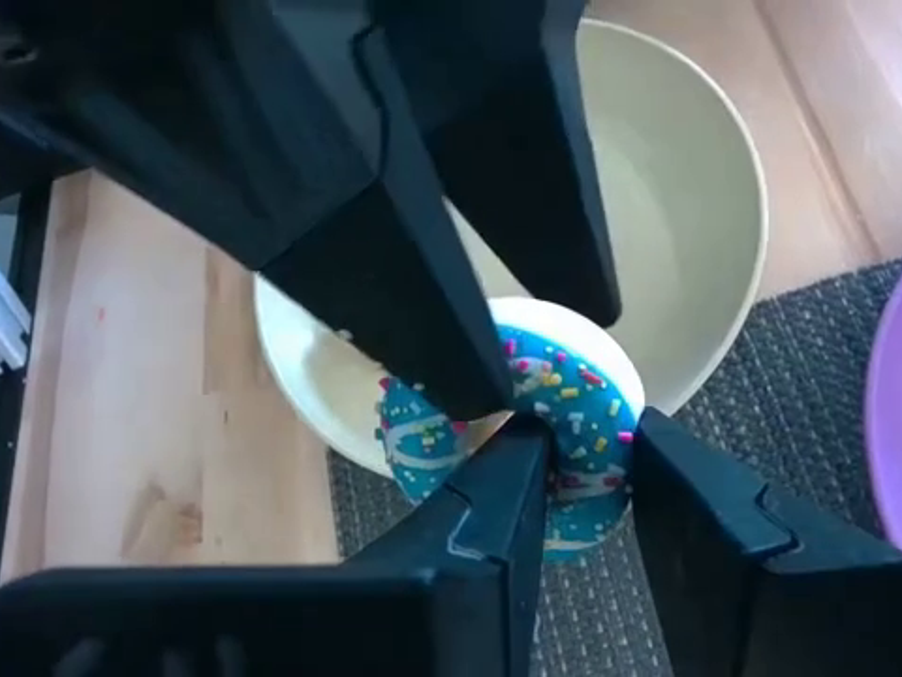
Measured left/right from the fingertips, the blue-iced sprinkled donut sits 0.5 cm left.
